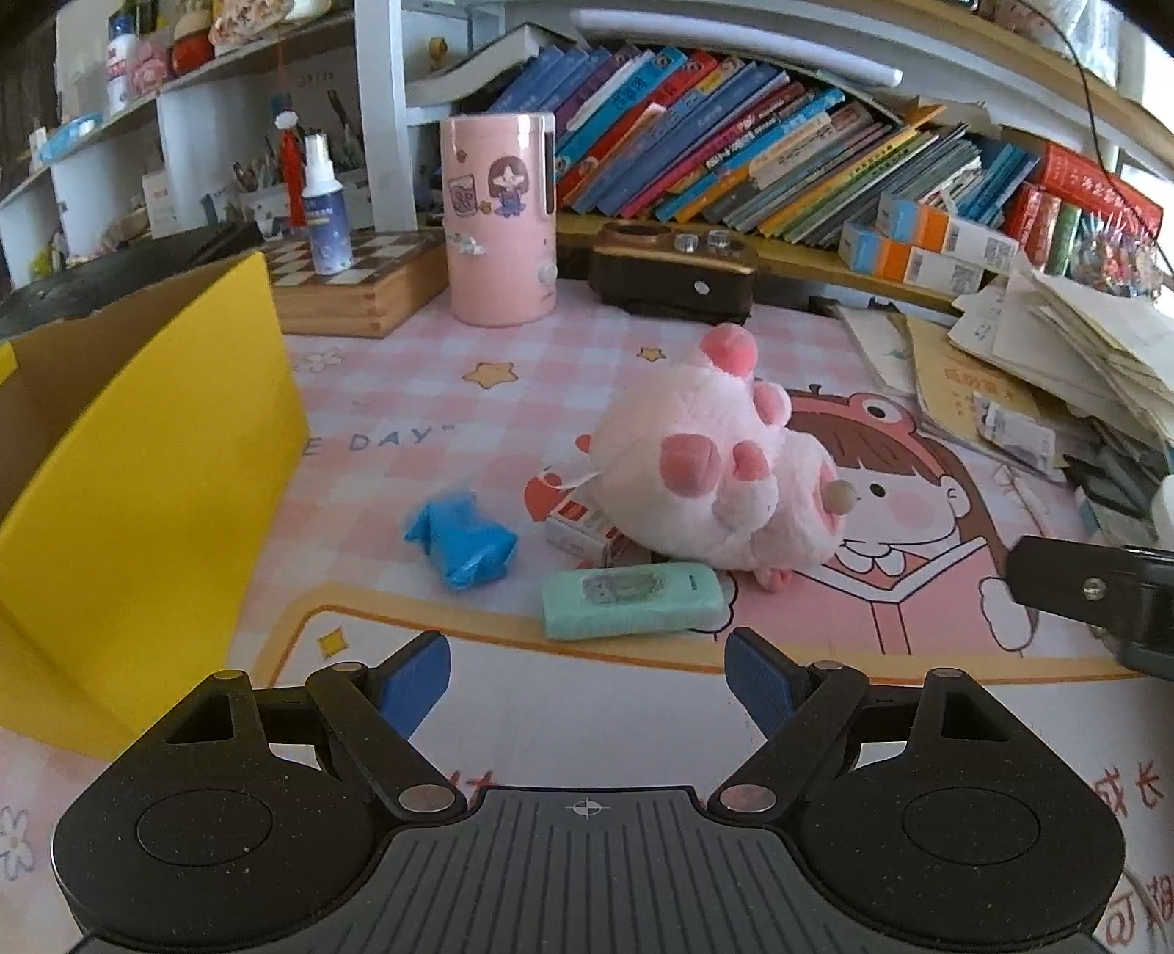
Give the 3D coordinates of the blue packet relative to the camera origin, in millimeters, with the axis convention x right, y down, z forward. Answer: [-46, 16, 203]
